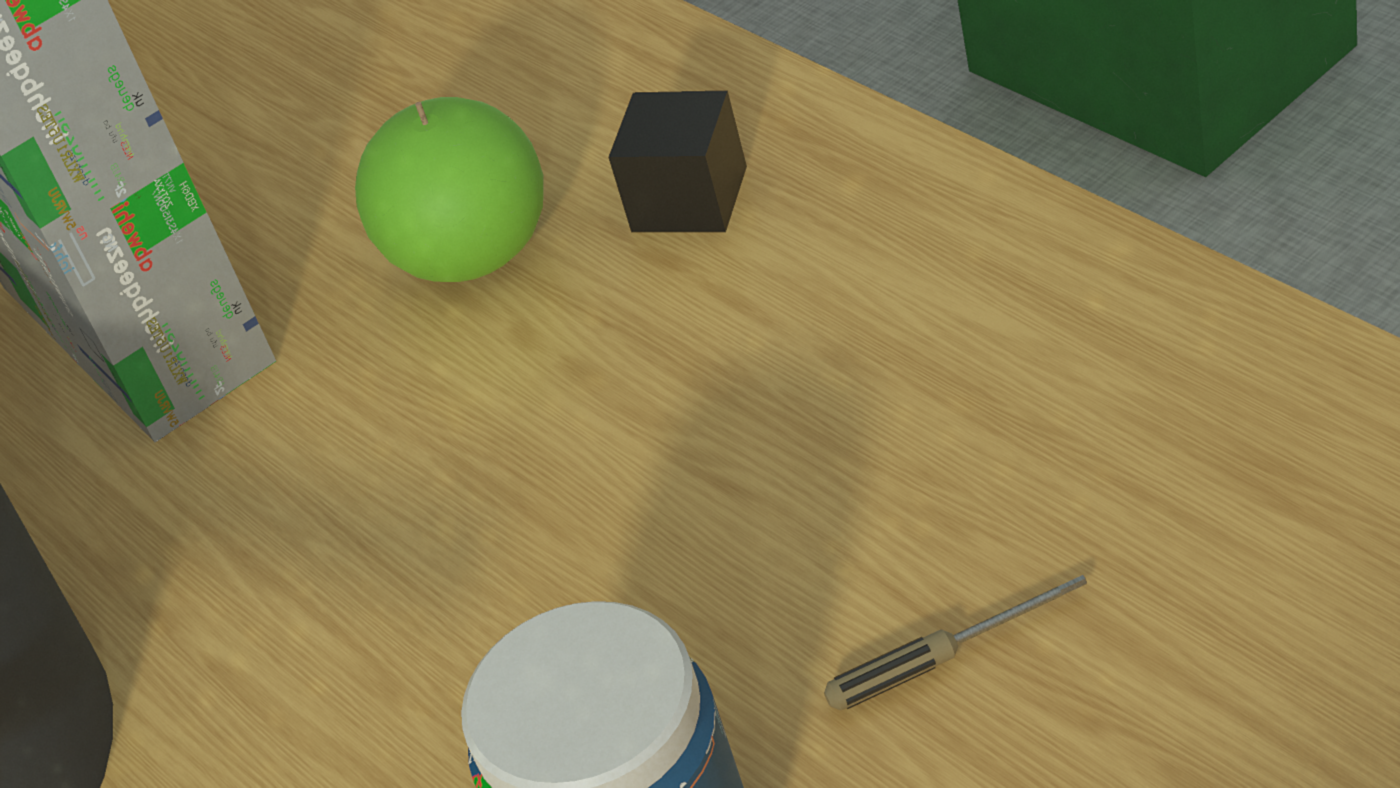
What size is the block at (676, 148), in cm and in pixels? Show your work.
Physical size: about 5.9 cm
Endpoints: (675, 91), (679, 232)
Size in the image = sqrt((679 - 675)^2 + (232 - 91)^2) = 141 px
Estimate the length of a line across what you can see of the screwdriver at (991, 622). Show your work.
Physical size: about 10.0 cm
Endpoints: (826, 699), (1085, 579)
Size in the image = sqrt((1085 - 826)^2 + (699 - 579)^2) = 285 px
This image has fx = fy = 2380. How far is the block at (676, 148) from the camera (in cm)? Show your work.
Distance from the camera = focal length * physical size / size in the image = 2380 * 5.9 / 141 = 99.6 cm
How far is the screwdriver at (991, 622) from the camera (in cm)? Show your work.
Distance from the camera = focal length * physical size / size in the image = 2380 * 10.0 / 285 = 83.5 cm
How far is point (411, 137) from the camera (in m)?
0.973
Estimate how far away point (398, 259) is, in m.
0.986
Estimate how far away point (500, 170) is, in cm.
97.2
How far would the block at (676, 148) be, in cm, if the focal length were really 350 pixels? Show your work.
Distance from the camera = focal length * physical size / size in the image = 350 * 5.9 / 141 = 14.6 cm
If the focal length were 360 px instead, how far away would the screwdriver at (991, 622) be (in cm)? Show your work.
Distance from the camera = focal length * physical size / size in the image = 360 * 10.0 / 285 = 12.6 cm
